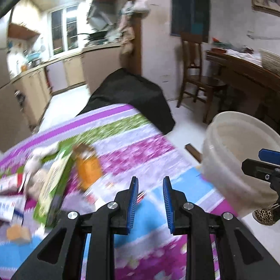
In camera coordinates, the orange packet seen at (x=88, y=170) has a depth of 22.7 cm.
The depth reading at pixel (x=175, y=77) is 151.8 cm.
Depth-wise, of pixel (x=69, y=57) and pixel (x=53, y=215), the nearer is pixel (x=53, y=215).
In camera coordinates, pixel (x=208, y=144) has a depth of 23.0 cm.
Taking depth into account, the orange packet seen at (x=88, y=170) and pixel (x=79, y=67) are 297.3 cm apart.
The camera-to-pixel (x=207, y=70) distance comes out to 155.0 cm.
